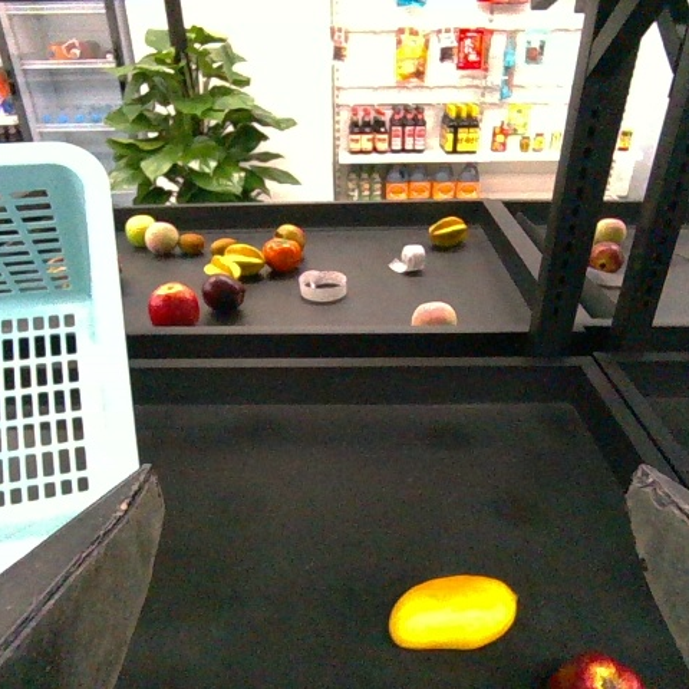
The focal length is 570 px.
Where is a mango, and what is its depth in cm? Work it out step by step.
Position in the image: (454, 613)
Opposite edges: (391, 612), (517, 612)
Apparent span = 517 - 391 = 126 px
Real span ≈ 11.8 cm
Depth = focal length × real span / apparent span = 570 × 11.8 / 126 = 53.4 cm
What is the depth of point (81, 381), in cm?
51.6
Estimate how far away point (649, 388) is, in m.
0.85
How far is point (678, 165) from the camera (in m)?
0.74
